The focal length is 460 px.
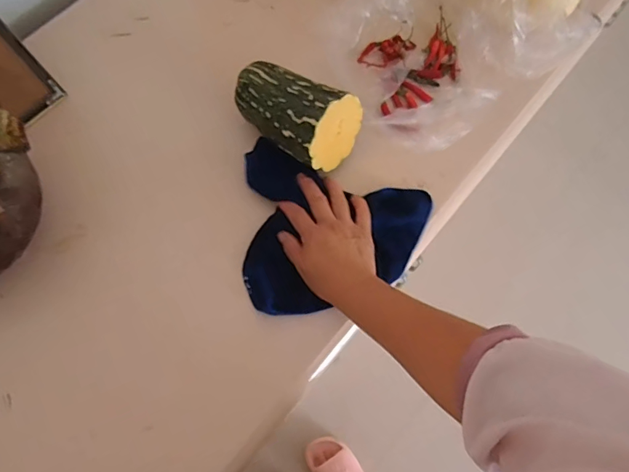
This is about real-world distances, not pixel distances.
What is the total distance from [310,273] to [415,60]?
13.02 inches

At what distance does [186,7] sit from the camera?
0.650 m

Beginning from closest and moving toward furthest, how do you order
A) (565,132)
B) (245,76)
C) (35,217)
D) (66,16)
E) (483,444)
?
(483,444) < (35,217) < (245,76) < (66,16) < (565,132)

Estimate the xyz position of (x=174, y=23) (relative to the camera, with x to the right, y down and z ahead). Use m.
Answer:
(-0.198, -0.301, 0.645)

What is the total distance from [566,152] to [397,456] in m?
1.191

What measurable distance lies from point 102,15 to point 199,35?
0.127 meters

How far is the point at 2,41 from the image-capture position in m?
0.513

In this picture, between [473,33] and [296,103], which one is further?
[473,33]

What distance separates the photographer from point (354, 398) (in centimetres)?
113.0

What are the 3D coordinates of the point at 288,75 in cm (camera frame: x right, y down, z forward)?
(-3.1, -18.8, 53.4)

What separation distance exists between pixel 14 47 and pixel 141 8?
0.178 metres

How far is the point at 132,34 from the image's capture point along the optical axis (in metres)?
0.627

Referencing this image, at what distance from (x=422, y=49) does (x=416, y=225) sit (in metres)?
0.262

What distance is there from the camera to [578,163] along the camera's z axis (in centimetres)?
167.4

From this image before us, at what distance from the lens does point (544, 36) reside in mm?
570

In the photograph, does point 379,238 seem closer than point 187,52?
Yes

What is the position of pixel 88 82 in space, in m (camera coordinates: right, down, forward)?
(-0.298, -0.203, 0.603)

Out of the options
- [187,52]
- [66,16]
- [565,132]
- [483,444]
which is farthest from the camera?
[565,132]

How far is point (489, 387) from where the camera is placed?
1.032ft

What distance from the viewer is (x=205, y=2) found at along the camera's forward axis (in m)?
0.656

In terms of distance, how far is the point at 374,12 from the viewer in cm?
60.0

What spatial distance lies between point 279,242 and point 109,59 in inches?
13.90

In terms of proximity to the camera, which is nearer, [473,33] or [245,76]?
[245,76]
